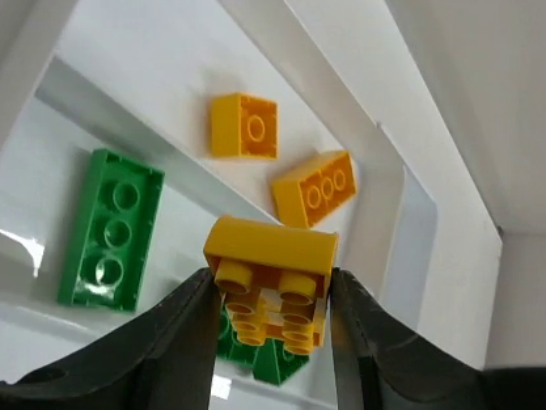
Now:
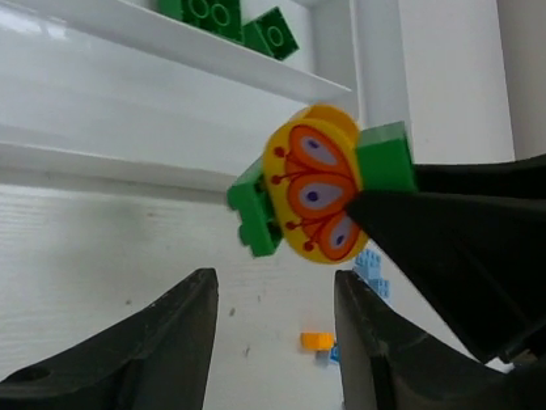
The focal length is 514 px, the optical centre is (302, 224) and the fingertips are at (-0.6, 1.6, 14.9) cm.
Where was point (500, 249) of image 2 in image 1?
out of view
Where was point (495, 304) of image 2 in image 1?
out of view
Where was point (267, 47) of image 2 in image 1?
[276, 367]
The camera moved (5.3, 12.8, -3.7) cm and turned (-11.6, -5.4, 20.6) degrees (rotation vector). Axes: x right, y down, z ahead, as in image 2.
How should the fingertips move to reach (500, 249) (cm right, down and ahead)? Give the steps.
Same point in image 1: out of view, so can't triangulate
Estimated depth ≈ 19.3 cm
Right of the camera = (x - centre x) · depth / focal length = (500 - 302) · 19.3 / 514 = 7.4 cm
Down from the camera = (y - centre y) · depth / focal length = (249 - 224) · 19.3 / 514 = 0.9 cm
From the fingertips = (right, down, depth) - fingertips = (7.4, 0.9, 19.3) - (-0.6, 1.6, 14.9) = (8.0, -0.7, 4.4) cm
Between the fingers? no
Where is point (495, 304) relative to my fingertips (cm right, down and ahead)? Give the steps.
Same point in image 1: out of view, so can't triangulate
Estimated depth ≈ 19.9 cm
Right of the camera = (x - centre x) · depth / focal length = (495 - 302) · 19.9 / 514 = 7.5 cm
Down from the camera = (y - centre y) · depth / focal length = (304 - 224) · 19.9 / 514 = 3.1 cm
From the fingertips = (right, down, depth) - fingertips = (7.5, 3.1, 19.9) - (-0.6, 1.6, 14.9) = (8.1, 1.5, 5.0) cm
Between the fingers? no
